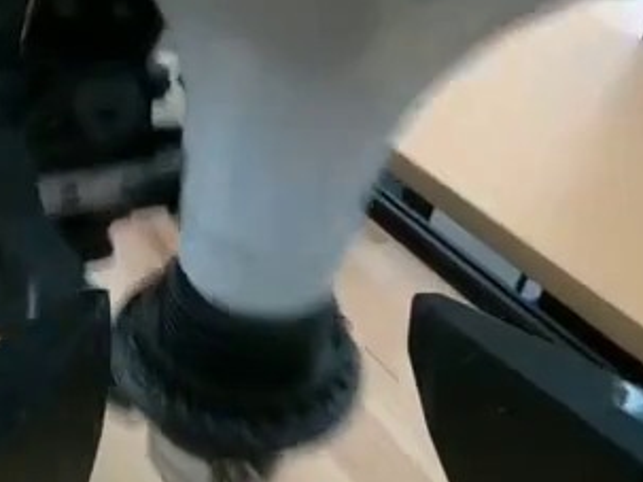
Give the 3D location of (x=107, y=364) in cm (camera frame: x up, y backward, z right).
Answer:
(-1.8, -9.8, -3.2)

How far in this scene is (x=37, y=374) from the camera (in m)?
0.071

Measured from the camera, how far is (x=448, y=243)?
536mm

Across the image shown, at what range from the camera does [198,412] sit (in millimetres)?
130

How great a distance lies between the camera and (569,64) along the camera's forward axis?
96.4cm

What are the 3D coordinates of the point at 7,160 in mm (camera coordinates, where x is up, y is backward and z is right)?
(20, -162, -79)

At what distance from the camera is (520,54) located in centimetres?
96.6

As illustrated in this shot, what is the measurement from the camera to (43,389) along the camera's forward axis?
6.9cm

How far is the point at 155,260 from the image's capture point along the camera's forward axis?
462 millimetres

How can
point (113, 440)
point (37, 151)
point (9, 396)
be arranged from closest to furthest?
point (9, 396), point (37, 151), point (113, 440)

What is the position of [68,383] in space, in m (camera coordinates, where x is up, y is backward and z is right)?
(-0.017, -0.078, -0.030)

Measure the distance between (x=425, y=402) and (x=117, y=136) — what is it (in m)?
0.121

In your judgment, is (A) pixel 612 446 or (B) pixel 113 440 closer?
(A) pixel 612 446

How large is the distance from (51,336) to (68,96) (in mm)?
112

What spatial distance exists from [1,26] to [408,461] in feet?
0.991

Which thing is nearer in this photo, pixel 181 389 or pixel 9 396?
pixel 9 396

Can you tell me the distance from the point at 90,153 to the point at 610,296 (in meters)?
0.434

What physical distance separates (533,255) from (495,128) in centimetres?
22.0

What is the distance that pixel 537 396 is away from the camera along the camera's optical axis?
0.260ft

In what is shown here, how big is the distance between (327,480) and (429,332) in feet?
0.899

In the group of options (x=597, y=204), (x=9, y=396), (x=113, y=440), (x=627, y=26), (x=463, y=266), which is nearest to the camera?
(x=9, y=396)

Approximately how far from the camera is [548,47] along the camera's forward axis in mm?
1011

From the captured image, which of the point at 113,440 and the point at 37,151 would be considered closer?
the point at 37,151
